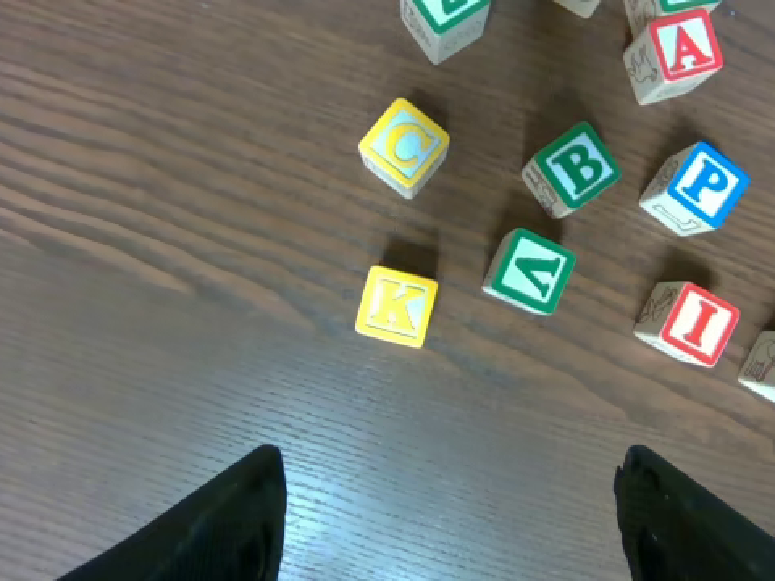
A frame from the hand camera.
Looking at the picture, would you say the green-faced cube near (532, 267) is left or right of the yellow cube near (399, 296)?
Right
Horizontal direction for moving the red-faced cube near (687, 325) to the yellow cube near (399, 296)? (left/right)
Left
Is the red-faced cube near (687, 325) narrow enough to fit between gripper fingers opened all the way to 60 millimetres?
Yes
